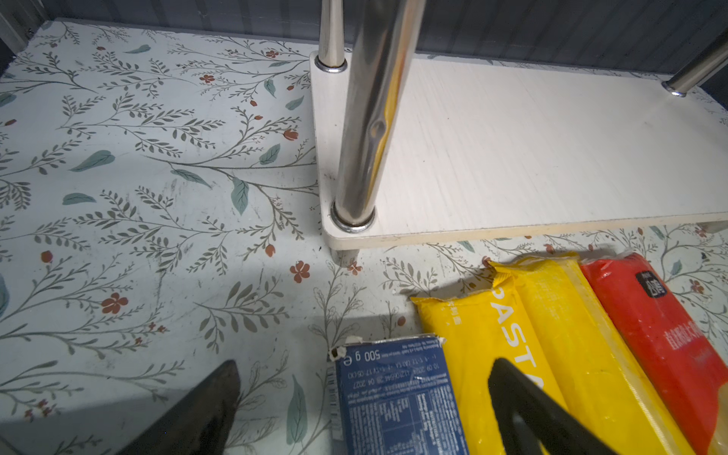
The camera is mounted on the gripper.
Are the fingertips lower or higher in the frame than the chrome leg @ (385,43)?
The fingertips are lower in the frame.
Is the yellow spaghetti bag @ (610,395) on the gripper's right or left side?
Aligning the TCP with the yellow spaghetti bag @ (610,395) requires a shift to the right.
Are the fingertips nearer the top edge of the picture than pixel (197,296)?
No.
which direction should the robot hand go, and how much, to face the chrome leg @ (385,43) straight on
Before approaching the chrome leg @ (385,43), the arm must first move 0.7 centimetres right and 10.0 centimetres up.
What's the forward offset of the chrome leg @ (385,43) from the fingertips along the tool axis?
The along-axis distance from the fingertips to the chrome leg @ (385,43) works out to 3.1 centimetres.
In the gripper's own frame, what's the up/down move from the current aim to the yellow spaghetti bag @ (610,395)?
Looking through the wrist camera, the vertical separation between the gripper's forward line and the yellow spaghetti bag @ (610,395) is 8.7 centimetres down.
